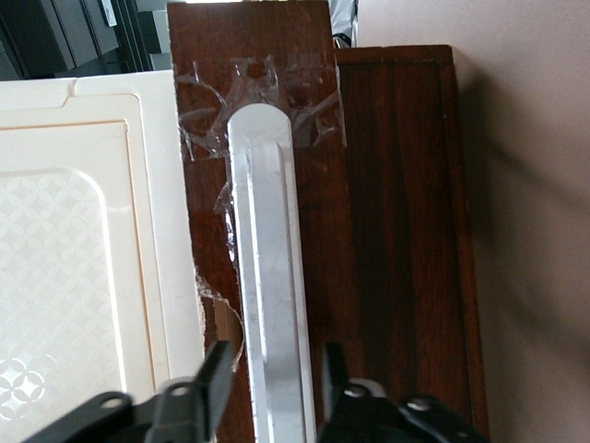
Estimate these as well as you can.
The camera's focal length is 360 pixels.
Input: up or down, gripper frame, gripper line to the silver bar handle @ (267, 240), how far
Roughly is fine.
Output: 49 mm up
